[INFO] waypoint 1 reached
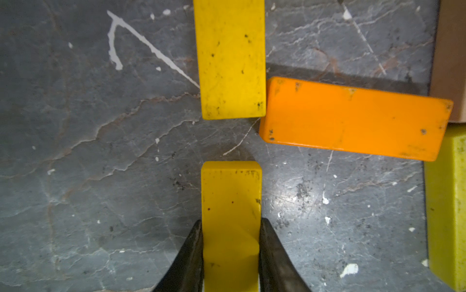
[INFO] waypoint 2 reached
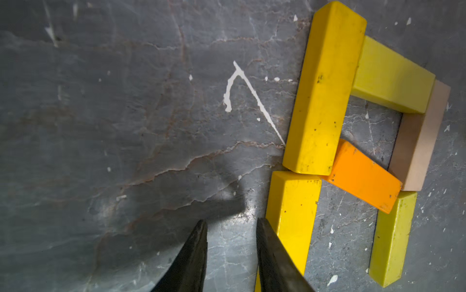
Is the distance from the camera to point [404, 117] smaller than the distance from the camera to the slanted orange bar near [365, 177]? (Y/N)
N.
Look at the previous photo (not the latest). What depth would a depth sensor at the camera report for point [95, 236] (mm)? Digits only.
98
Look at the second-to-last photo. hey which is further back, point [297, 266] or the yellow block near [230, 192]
point [297, 266]
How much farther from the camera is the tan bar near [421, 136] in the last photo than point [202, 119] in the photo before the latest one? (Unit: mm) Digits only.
47
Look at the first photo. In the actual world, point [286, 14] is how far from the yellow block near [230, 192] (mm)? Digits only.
84
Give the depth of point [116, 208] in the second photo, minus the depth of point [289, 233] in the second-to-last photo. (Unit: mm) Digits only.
-20
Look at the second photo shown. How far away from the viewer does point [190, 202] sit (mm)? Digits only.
91
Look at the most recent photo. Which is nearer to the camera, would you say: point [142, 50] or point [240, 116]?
point [142, 50]
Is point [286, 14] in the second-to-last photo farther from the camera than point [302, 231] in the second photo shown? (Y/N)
N.
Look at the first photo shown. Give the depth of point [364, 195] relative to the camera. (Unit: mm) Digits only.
96
